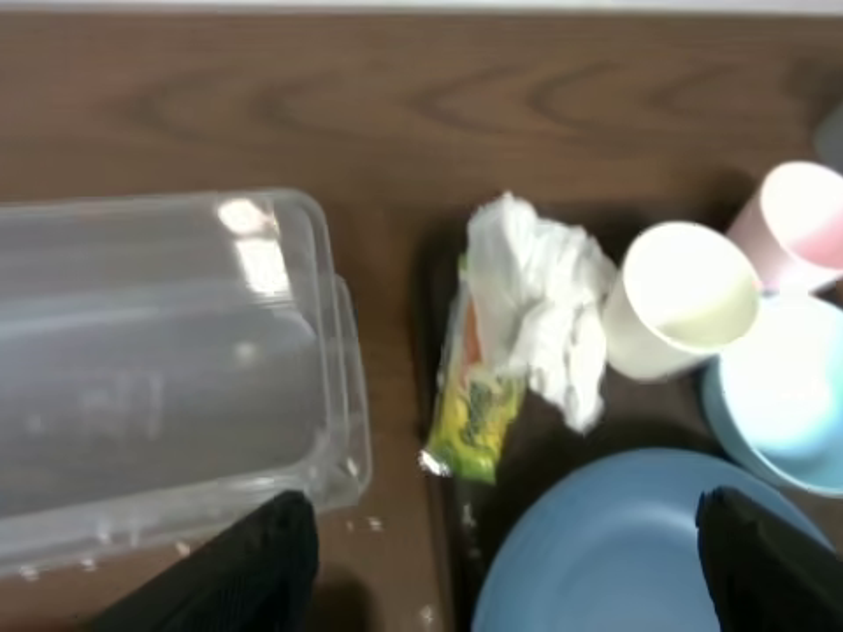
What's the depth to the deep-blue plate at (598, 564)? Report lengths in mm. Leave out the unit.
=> 313
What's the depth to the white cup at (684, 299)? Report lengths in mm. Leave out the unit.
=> 334
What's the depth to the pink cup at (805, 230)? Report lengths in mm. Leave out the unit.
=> 369
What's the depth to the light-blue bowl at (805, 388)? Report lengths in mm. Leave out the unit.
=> 375
